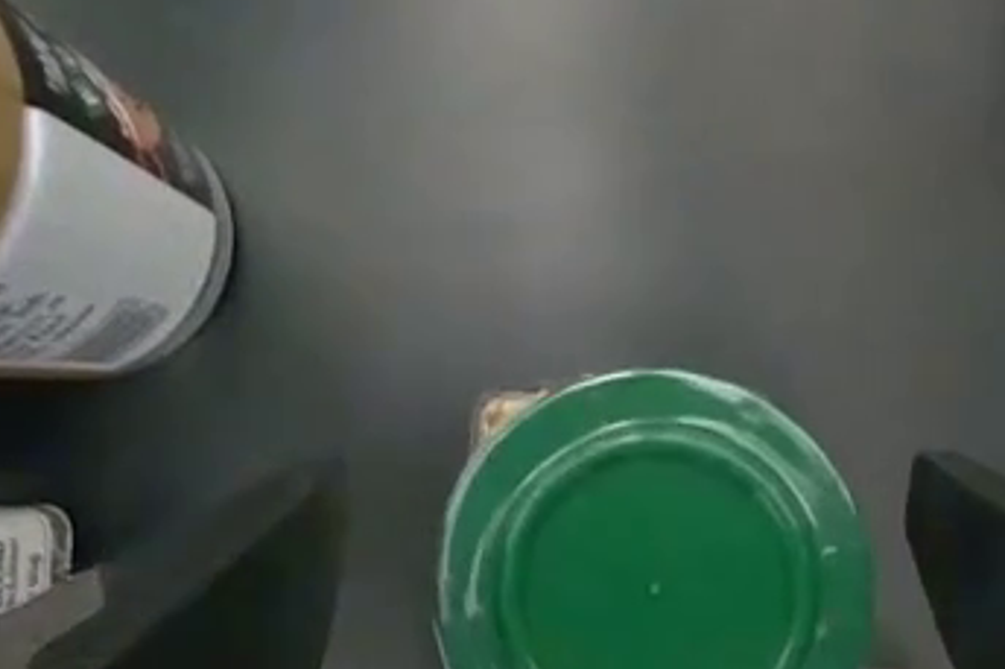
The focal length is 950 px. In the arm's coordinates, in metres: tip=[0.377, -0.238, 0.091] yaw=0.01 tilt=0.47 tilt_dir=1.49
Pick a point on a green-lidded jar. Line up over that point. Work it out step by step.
Green-lidded jar: at (655, 585)
Spot straight below the gripper: (633, 489)
Offset right in the picture ~ 0.000 m
Offset up in the picture ~ -0.008 m
Picture right, in the arm's axes = (cos(yaw), sin(yaw)) = (cos(0.01), sin(0.01)) = (1.000, 0.010)
Picture up, in the arm's axes = (-sin(yaw), cos(yaw)) = (-0.010, 1.000)
Move = offset right * picture right + offset up * picture up = 0.000 * (1.000, 0.010) + (-0.008) * (-0.010, 1.000) = (0.000, -0.008) m
New position = tip + move = (0.377, -0.238) + (0.000, -0.008) = (0.377, -0.246) m
Length of the move = sqrt(0.000**2 + (-0.008)**2) = 0.008 m
Lined up before moving (within 0.02 m)? 0.008 < 0.02, so yes
